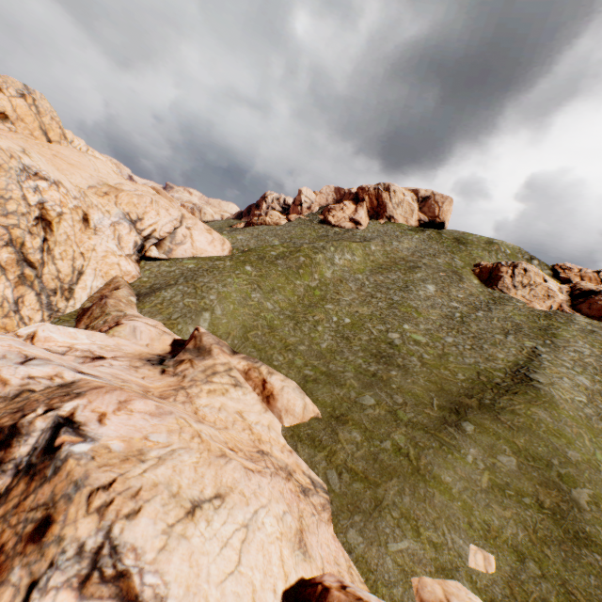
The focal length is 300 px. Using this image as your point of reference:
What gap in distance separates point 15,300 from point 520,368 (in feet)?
138

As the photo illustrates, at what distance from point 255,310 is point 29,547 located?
1055 inches

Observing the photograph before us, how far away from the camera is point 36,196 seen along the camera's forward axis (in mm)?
23141

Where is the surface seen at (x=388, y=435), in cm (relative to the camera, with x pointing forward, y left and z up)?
(1852, -541, -830)

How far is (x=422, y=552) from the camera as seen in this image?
12.3 m

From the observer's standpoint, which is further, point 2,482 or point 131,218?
point 131,218

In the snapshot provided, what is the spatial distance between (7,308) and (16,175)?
9777mm

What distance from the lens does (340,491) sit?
14.5m

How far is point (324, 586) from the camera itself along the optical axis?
7.74 metres

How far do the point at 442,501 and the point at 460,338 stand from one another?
23578 millimetres

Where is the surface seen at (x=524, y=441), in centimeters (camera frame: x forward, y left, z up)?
(1869, -1387, -873)

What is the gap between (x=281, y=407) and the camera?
62.9 ft

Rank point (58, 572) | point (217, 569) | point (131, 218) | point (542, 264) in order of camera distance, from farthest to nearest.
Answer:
1. point (542, 264)
2. point (131, 218)
3. point (217, 569)
4. point (58, 572)

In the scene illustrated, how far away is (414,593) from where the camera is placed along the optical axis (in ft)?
36.0

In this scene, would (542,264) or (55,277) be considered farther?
(542,264)

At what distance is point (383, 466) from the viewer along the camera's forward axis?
16.1 m

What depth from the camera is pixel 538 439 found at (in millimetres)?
18953

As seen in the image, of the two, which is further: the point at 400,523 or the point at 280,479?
the point at 400,523

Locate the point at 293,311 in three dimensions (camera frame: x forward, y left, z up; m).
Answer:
(35.56, 0.94, -1.28)

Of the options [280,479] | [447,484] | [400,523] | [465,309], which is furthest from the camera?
[465,309]

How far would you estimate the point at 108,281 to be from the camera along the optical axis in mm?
31188

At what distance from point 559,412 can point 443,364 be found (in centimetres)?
879

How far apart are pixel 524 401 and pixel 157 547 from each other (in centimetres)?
2517
